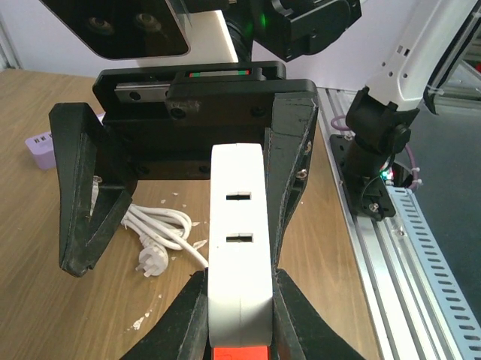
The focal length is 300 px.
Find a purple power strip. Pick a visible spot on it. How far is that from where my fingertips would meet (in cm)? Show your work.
Where the fingertips would meet: at (241, 288), depth ≈ 9.5 cm
Purple power strip: at (40, 144), depth ≈ 44.5 cm
Forward = object depth − fingertip depth = 44.5 − 9.5 = 35.0 cm
Right of the fingertips ≈ -30.3 cm
Down from the fingertips ≈ -9.3 cm
Straight-line distance = √(forward² + right² + down²) = √(35.0² + (-30.3)² + (-9.3)²) = 47.2 cm
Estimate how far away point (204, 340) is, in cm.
7.4
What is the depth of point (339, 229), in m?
0.425
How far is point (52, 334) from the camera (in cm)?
29.3
